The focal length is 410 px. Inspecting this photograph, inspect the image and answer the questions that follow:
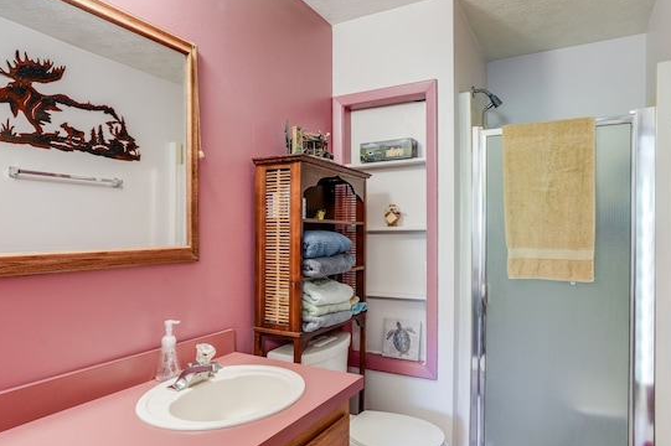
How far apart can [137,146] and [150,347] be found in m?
0.63

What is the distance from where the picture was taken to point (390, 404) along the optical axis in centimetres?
218

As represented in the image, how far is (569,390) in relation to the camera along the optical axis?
1956 mm

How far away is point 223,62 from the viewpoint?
1.61 metres

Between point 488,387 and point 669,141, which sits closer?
point 669,141

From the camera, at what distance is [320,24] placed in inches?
90.4

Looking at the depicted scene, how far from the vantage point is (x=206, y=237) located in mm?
1495

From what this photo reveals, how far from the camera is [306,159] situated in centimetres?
162

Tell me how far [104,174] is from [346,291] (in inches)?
42.6

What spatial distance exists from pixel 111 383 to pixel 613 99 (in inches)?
120

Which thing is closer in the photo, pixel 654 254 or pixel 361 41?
pixel 654 254

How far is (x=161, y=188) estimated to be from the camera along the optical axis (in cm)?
133

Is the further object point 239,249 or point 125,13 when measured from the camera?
point 239,249

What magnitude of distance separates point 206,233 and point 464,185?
1396 mm

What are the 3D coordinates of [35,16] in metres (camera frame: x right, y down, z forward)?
(-0.76, -0.52, 1.04)

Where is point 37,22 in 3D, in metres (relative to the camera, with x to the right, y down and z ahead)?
(-0.75, -0.51, 1.04)

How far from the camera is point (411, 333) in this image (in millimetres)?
2227

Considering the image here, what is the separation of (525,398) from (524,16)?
2.04 meters

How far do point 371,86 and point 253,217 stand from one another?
1.09 metres

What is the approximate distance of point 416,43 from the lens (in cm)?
218

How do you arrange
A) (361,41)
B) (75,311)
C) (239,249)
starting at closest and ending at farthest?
1. (75,311)
2. (239,249)
3. (361,41)

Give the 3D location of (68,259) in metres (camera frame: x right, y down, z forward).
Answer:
(-0.70, 0.10, 1.06)

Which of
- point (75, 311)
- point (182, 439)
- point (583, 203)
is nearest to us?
point (182, 439)
